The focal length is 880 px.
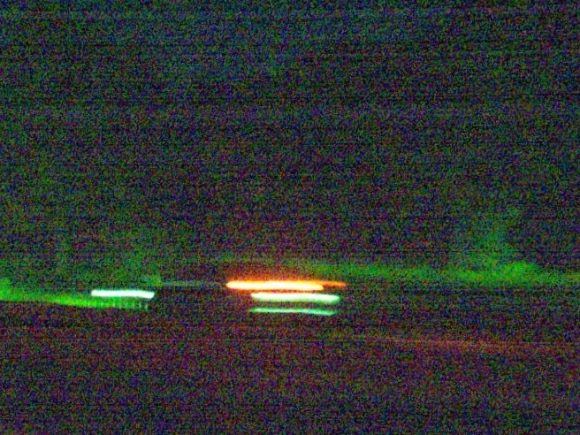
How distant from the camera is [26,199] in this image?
3911cm

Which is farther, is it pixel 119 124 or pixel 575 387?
pixel 119 124

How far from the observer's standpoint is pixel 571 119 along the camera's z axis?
211 feet

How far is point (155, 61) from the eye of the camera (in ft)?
175

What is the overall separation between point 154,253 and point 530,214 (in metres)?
19.1

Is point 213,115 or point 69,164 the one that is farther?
point 213,115

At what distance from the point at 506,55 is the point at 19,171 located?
2356 centimetres

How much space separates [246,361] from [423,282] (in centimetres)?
2844

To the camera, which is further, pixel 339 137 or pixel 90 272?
pixel 90 272

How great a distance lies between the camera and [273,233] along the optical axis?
2021 inches

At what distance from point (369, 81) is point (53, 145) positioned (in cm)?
3824

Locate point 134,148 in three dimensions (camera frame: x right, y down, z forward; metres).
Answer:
(-8.07, -3.52, 45.24)

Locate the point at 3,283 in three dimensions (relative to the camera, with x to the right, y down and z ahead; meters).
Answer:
(-14.42, 3.21, 42.74)

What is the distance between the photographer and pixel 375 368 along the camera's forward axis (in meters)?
6.21

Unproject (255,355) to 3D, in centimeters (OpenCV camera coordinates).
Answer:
(-26, 100, 664)

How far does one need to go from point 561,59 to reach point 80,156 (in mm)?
44950

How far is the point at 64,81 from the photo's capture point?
4188 cm

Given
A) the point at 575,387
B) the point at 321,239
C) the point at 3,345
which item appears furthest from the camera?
the point at 321,239

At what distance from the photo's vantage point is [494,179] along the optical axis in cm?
4176

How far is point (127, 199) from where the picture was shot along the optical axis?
158ft

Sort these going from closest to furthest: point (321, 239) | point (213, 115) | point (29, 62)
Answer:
1. point (29, 62)
2. point (321, 239)
3. point (213, 115)

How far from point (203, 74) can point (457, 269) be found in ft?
155

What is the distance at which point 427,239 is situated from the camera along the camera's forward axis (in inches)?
1929
